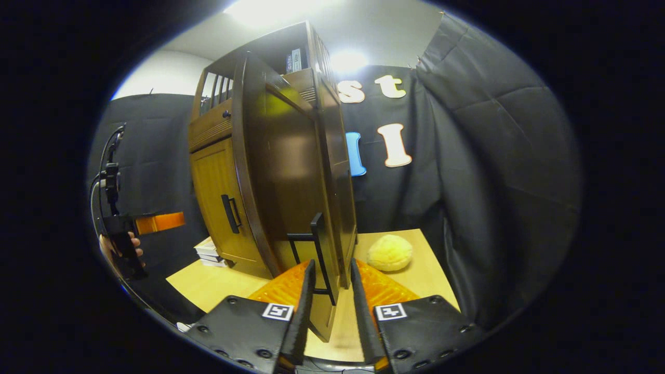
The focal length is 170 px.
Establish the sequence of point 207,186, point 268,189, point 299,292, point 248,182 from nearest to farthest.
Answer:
point 299,292, point 248,182, point 268,189, point 207,186

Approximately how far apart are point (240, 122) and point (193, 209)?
136.2 cm

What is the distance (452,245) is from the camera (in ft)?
2.450

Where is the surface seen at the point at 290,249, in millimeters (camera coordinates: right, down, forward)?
(-43, 66, 154)

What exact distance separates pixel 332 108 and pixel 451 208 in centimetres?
83.4

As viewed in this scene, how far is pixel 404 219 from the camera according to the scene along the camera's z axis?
102.0 cm

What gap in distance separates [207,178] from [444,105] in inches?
46.57

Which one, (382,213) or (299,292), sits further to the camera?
(382,213)

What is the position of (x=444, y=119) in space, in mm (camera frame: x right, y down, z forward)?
(633, -464, 712)

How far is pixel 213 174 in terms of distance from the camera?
17.67 inches

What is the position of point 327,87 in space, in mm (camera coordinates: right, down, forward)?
(-19, -348, 406)

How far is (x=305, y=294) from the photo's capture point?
0.083 metres

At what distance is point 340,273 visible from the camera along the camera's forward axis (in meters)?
0.448

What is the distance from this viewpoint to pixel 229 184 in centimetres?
44.2

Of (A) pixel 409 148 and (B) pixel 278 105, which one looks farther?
(A) pixel 409 148

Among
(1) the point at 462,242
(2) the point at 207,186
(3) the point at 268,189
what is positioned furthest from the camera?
(1) the point at 462,242

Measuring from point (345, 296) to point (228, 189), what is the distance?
53.4 cm

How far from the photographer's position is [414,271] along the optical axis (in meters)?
0.492

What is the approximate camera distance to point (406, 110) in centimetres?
92.4

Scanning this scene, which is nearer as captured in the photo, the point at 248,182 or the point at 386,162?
the point at 248,182

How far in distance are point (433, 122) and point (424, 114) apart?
9.3cm

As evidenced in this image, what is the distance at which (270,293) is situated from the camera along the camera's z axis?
0.264ft

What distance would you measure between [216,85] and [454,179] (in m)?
1.393
